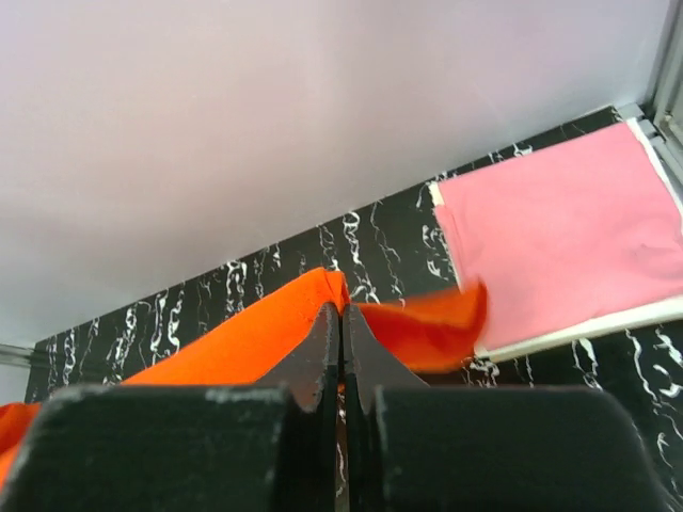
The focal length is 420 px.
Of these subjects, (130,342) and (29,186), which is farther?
(130,342)

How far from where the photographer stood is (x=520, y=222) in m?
0.461

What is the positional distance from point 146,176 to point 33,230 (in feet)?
0.622

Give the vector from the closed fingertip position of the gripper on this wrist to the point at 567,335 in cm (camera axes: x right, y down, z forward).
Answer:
(22.5, 5.6, 26.9)

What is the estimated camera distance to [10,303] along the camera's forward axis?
2.293ft

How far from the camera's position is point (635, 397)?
404 millimetres

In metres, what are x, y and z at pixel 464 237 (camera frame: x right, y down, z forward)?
(0.138, -0.027, 0.486)

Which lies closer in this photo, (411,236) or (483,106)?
(483,106)

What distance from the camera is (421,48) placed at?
0.413 metres

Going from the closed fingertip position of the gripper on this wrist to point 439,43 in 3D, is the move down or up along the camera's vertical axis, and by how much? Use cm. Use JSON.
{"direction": "up", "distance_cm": 23.5}

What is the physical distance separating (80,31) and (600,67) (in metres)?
0.530

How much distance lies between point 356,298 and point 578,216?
11.33 inches

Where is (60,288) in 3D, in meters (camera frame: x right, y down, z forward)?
(-0.473, 0.046, 0.685)

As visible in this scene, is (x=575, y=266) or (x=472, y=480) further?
(x=575, y=266)

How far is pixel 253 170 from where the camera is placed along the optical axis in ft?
1.715

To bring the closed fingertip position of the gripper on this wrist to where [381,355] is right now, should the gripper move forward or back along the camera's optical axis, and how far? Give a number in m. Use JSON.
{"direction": "back", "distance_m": 0.052}

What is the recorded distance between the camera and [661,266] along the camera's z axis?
383 mm

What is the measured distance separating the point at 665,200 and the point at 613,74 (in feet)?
0.586

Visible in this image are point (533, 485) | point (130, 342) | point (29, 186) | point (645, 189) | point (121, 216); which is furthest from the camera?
point (130, 342)

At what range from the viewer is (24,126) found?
409mm

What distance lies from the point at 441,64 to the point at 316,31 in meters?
0.138

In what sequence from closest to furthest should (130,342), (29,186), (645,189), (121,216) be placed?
(645,189) → (29,186) → (121,216) → (130,342)

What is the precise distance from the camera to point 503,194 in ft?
1.581

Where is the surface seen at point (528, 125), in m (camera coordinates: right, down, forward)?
(0.238, -0.176, 0.539)

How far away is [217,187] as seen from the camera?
539 mm

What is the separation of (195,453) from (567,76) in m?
0.568

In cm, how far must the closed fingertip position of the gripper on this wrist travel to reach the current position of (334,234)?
49.0
